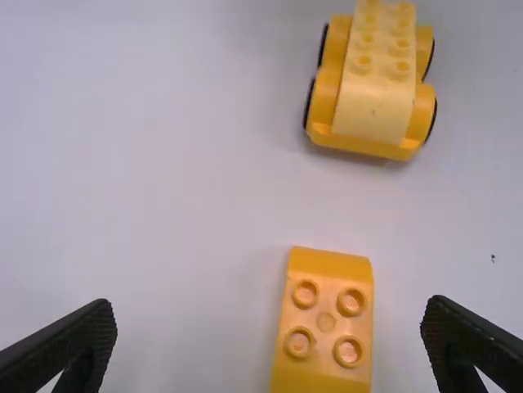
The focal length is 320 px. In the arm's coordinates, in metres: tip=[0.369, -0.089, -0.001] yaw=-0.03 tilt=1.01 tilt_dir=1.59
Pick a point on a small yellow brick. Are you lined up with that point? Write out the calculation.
Small yellow brick: at (325, 331)
Spot straight below the gripper: (273, 325)
Offset right in the picture ≈ 0.017 m
Offset up in the picture ≈ -0.002 m
Picture right, in the arm's axes = (cos(yaw), sin(yaw)) = (cos(-0.03), sin(-0.03)) = (1.000, -0.030)
Picture up, in the arm's axes = (-sin(yaw), cos(yaw)) = (0.030, 1.000)
Move = offset right × picture right + offset up × picture up = 0.017 × (1.000, -0.030) + (-0.002) × (0.030, 1.000) = (0.017, -0.003) m
New position = tip + move = (0.369, -0.089) + (0.017, -0.003) = (0.386, -0.092) m
Length of the move = √(0.017² + (-0.003)²) = 0.017 m
Lined up (within 0.02 m)? 0.017 < 0.02, so yes
